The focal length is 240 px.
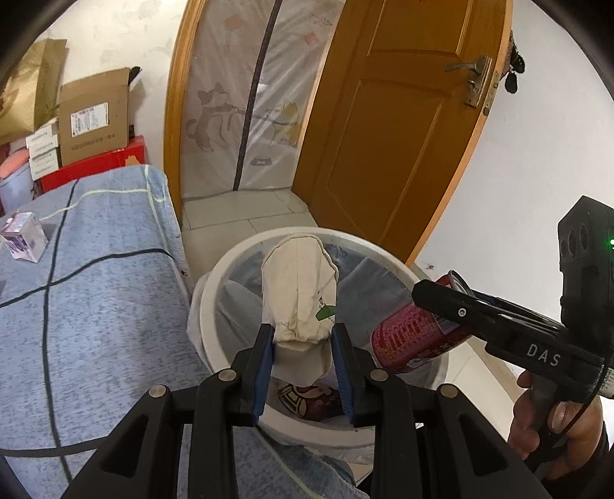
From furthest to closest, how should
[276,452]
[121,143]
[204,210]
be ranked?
[204,210] → [121,143] → [276,452]

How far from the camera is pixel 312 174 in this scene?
131.9cm

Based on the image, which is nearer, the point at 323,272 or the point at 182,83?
the point at 323,272

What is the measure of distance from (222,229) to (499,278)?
1.305 meters

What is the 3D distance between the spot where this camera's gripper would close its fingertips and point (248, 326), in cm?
15.6

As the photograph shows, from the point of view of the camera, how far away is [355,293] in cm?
32.2

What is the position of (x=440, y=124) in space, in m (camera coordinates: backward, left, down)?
(-0.500, -0.390, -0.410)

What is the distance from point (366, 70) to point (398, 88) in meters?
0.269

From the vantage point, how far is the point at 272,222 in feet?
4.067

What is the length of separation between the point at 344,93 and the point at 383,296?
43.65 inches

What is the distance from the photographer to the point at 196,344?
0.512 ft

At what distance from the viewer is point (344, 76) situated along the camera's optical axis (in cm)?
90.3

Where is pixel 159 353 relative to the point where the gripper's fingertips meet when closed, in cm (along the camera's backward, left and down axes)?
(-0.5, 10.1, 2.5)

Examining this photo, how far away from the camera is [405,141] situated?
645mm

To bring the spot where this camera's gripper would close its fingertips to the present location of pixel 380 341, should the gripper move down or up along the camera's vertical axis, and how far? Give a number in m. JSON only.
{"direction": "down", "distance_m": 0.022}

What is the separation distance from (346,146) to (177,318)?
1053mm

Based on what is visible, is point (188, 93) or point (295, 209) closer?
point (188, 93)

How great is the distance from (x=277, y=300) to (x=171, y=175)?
3.115ft

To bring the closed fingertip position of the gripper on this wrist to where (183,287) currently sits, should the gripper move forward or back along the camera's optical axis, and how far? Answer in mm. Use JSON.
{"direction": "forward", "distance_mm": 68}

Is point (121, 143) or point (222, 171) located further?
point (222, 171)

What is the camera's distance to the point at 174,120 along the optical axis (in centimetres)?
65.0

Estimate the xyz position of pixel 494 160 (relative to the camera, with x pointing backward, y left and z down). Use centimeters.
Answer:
(-64.5, -76.4, -43.4)

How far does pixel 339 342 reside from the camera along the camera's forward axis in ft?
0.334

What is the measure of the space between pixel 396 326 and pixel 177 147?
95.7 cm

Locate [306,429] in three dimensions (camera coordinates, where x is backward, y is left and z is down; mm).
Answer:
(-124, -1, 102)

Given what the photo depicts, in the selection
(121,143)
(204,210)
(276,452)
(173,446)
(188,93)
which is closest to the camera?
(173,446)

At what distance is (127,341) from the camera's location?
131 millimetres
